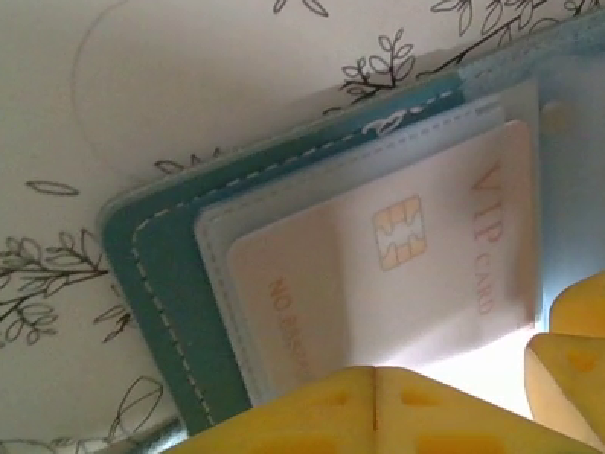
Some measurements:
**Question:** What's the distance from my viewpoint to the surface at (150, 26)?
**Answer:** ~74 mm

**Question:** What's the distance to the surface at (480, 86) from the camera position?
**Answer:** ~94 mm

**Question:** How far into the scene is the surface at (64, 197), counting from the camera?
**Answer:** ~79 mm

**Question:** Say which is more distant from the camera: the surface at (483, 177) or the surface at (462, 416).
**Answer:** the surface at (483, 177)

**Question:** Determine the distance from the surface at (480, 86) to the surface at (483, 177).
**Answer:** ~16 mm

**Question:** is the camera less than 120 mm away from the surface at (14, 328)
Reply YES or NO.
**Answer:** YES

